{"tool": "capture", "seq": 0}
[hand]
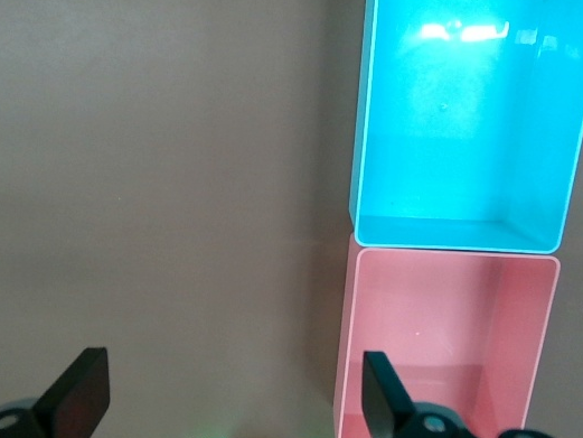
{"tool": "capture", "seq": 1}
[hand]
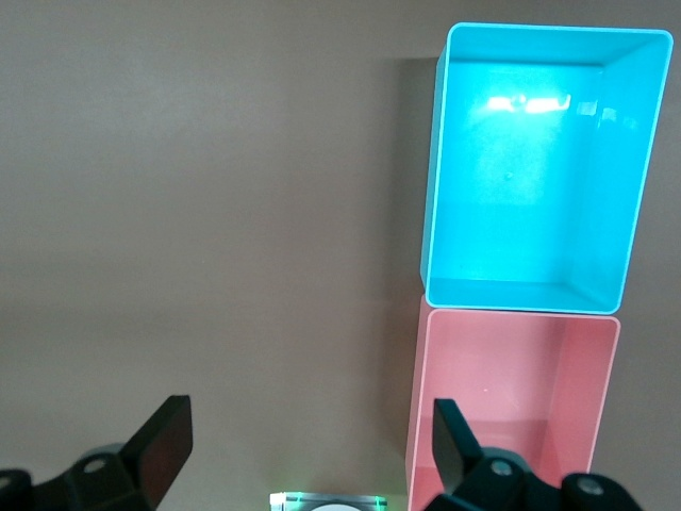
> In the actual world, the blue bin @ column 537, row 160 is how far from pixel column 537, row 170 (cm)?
Roughly 1.4cm
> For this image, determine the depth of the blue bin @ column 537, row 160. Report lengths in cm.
Roughly 56.5cm
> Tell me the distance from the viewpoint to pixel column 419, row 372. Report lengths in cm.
Roughly 55.9cm
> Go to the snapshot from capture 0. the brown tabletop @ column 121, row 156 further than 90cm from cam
No
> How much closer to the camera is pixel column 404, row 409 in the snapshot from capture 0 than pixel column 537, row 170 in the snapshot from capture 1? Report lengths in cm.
45.0cm
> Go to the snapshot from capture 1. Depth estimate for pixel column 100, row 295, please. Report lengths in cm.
Roughly 61.5cm
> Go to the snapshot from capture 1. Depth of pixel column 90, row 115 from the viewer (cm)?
Roughly 56.0cm
